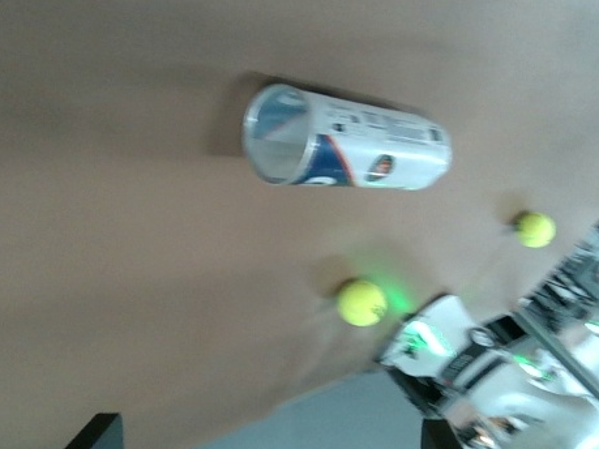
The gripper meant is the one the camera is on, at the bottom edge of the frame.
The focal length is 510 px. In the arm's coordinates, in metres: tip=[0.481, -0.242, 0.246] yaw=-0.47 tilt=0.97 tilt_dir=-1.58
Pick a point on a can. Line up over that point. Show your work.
Can: at (304, 137)
Spot straight below the gripper: (46, 73)
Error right in the picture ≈ 0.153 m
Error up in the picture ≈ -0.094 m
Picture right, in the arm's axes = (cos(yaw), sin(yaw)) = (cos(-0.47), sin(-0.47)) = (0.892, -0.453)
Picture up, in the arm's axes = (-sin(yaw), cos(yaw)) = (0.453, 0.892)
Move = error right · picture right + error up · picture up = 0.153 · (0.892, -0.453) + (-0.094) · (0.453, 0.892) = (0.094, -0.153) m
Target = tip + move = (0.481, -0.242) + (0.094, -0.153) = (0.575, -0.395) m
Length of the move = √(0.094² + (-0.153)²) = 0.180 m
Lined up already (within 0.02 m)? 0.180 ≥ 0.02, so no
